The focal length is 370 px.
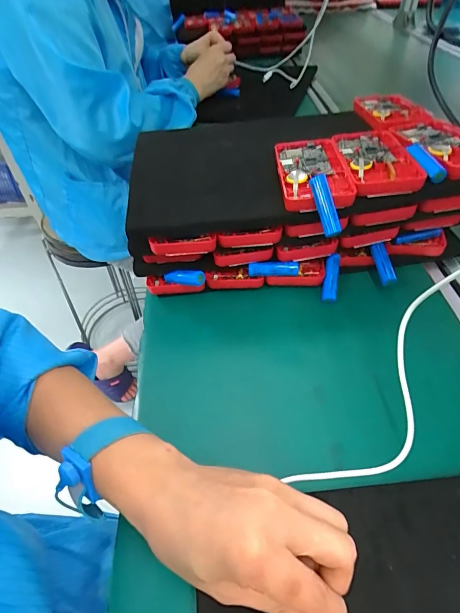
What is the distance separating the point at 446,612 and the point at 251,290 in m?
0.285

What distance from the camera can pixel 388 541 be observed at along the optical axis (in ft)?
0.726

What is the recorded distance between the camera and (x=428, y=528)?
0.227 m

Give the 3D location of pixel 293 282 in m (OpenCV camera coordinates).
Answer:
(0.066, -0.025, 0.386)

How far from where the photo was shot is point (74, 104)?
593 mm

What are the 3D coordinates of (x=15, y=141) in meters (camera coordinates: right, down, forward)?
(-0.416, -0.319, 0.720)

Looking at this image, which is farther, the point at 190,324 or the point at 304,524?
the point at 190,324

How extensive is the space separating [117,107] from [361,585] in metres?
0.700

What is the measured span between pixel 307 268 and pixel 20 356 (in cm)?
27.8

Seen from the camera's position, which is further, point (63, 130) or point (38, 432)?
point (63, 130)

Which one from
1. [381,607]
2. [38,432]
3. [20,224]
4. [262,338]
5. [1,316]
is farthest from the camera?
[20,224]

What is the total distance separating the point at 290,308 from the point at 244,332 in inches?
2.20

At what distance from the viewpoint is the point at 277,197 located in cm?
34.4

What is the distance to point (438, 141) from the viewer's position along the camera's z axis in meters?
0.379

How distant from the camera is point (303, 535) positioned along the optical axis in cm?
18.2

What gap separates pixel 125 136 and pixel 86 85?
0.088m

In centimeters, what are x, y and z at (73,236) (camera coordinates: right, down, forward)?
(-35.2, -15.6, 83.2)

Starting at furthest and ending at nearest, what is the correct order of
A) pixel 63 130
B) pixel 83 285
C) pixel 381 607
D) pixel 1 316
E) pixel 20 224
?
pixel 20 224 → pixel 83 285 → pixel 63 130 → pixel 1 316 → pixel 381 607

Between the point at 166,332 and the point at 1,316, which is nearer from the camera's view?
the point at 1,316

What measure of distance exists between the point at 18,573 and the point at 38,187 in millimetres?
748

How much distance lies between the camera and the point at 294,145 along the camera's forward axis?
40.5cm

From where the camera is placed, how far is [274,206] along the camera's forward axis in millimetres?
334

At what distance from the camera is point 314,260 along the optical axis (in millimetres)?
391
